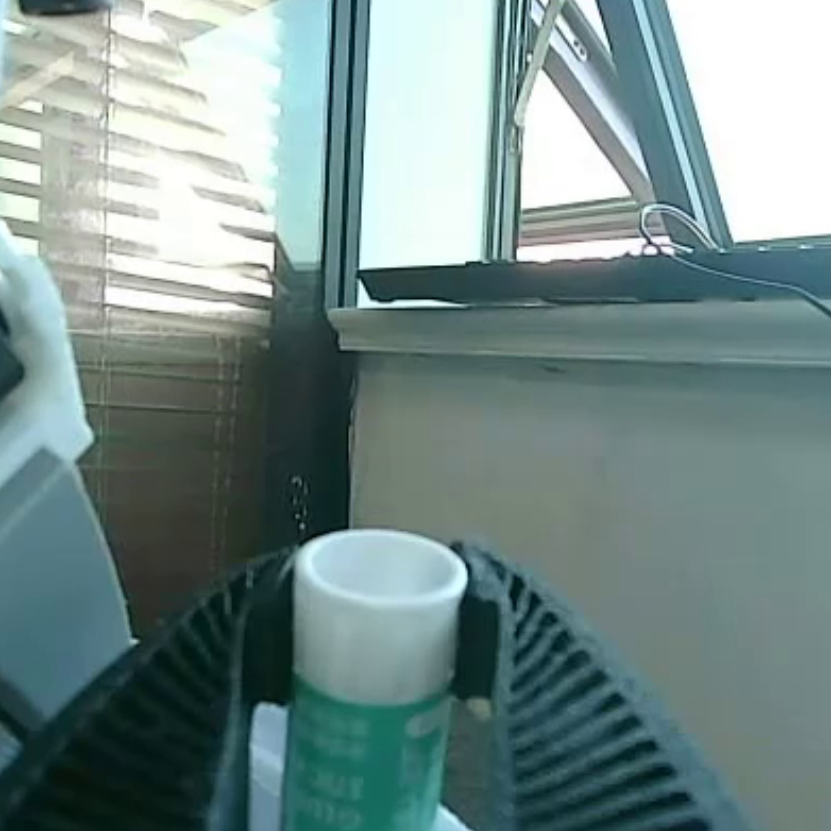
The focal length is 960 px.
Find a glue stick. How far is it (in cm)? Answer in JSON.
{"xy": [372, 732], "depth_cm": 11.1}
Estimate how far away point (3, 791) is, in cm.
8.2
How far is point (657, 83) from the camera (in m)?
0.85
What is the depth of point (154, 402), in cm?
63.2
